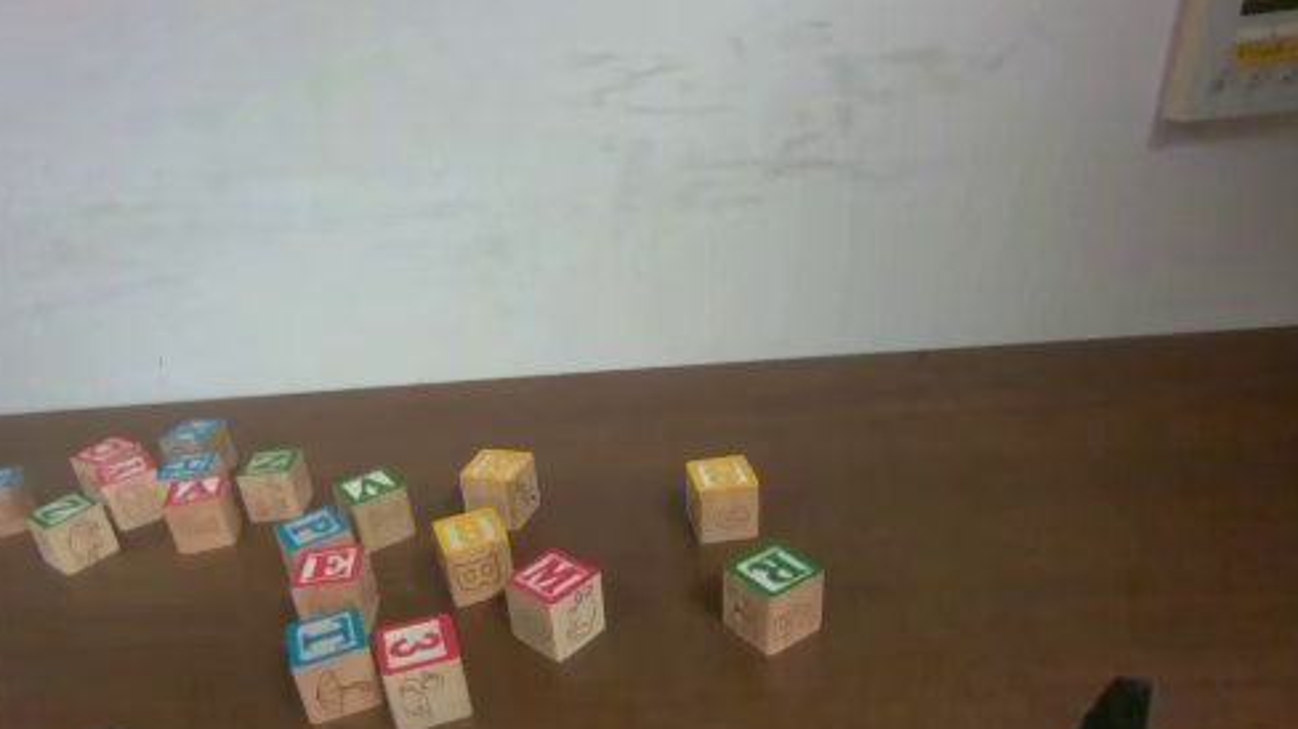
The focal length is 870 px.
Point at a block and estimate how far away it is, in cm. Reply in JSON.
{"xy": [775, 578], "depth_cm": 34.7}
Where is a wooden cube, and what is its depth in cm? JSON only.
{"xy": [557, 607], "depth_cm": 35.2}
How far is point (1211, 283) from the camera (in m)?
0.578
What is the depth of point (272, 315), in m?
0.620
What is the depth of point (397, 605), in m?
0.407
